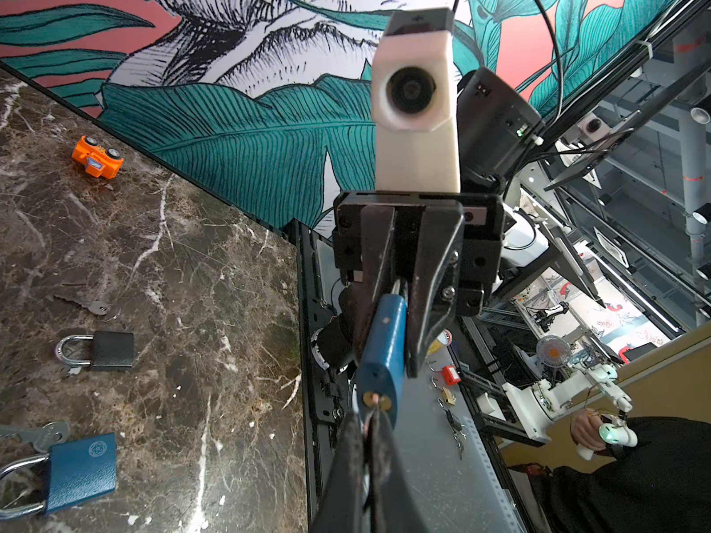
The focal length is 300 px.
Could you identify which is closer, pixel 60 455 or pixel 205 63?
pixel 60 455

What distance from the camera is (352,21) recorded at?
1.497 feet

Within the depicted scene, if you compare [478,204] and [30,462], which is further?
[30,462]

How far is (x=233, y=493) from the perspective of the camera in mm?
280

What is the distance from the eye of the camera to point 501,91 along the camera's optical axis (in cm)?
19.6

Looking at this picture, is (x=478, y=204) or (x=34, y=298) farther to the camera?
(x=34, y=298)

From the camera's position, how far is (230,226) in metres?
0.50

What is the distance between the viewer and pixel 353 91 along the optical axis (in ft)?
1.71

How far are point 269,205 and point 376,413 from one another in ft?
1.98

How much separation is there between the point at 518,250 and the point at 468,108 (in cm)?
22.4

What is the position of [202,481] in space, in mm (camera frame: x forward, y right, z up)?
(269, -131, -174)

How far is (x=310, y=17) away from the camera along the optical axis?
17.57 inches

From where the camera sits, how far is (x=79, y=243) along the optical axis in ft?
1.02

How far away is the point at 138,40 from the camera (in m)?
0.43

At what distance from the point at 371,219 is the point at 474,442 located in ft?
2.21

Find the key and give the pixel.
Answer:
(373, 410)

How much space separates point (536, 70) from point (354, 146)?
37.4 centimetres

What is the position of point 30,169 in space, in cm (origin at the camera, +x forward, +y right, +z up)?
(31.9, -33.8, 9.5)
